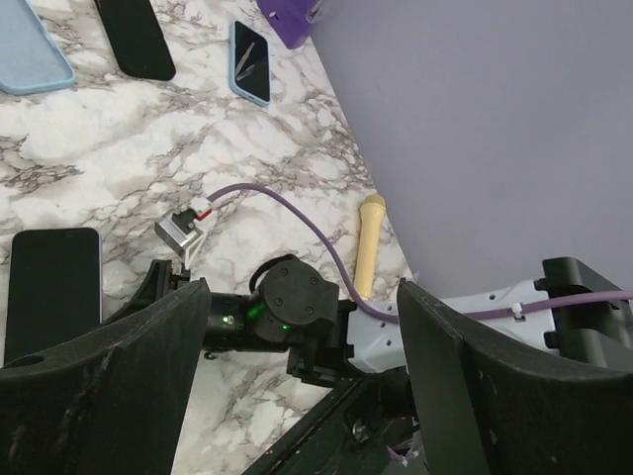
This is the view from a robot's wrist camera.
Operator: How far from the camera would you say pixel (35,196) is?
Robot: Close to 37.3 cm.
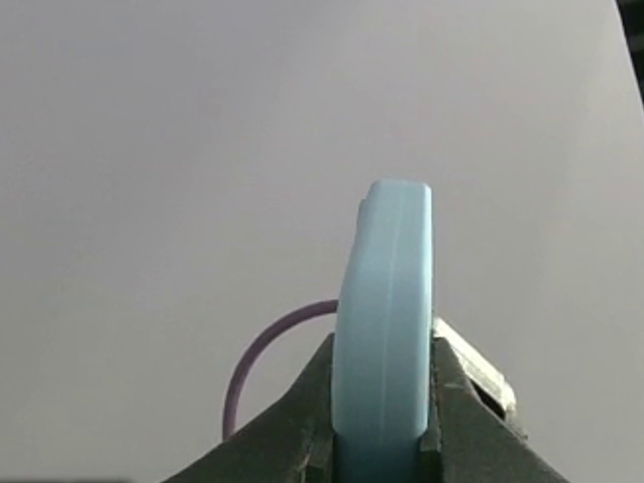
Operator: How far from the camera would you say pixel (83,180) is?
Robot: Close to 68.8 cm.
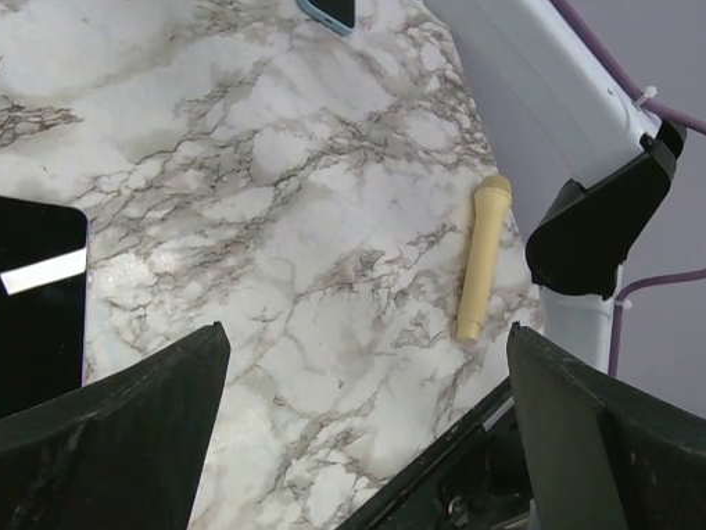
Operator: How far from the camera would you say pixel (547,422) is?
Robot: Close to 11.3 cm.
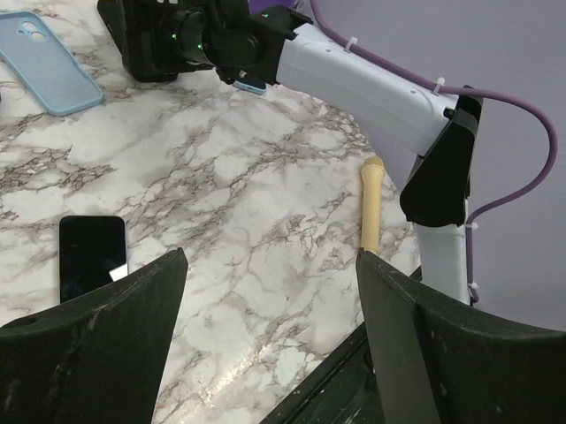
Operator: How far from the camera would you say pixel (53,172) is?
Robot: Close to 41.2 cm.
